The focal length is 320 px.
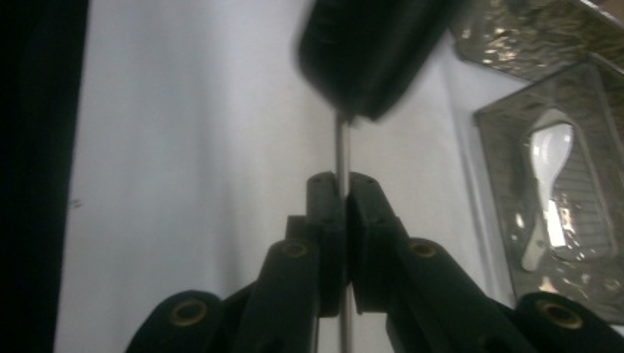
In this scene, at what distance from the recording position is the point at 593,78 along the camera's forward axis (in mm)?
180

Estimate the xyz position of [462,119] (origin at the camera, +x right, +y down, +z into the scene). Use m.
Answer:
(0.113, -0.042, 0.237)

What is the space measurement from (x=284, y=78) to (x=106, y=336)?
13.0 cm

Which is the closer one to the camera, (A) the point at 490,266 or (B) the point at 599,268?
(B) the point at 599,268

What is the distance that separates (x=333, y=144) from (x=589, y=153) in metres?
0.146

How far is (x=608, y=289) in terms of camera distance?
0.169 meters

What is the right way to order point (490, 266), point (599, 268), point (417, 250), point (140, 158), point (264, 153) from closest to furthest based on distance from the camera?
point (417, 250), point (140, 158), point (264, 153), point (599, 268), point (490, 266)

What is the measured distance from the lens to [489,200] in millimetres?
229

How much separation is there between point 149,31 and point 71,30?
27 mm

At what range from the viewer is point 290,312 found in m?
0.052

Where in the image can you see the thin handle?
(342, 147)

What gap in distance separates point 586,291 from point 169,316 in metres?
0.220

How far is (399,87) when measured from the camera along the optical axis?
0.080 metres

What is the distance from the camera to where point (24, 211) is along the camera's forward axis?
100 mm

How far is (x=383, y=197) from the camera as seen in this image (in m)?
0.085

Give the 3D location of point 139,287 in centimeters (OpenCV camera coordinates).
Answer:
(-6.0, 3.8, 11.0)

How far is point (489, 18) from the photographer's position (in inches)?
9.14

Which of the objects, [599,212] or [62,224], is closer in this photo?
[62,224]
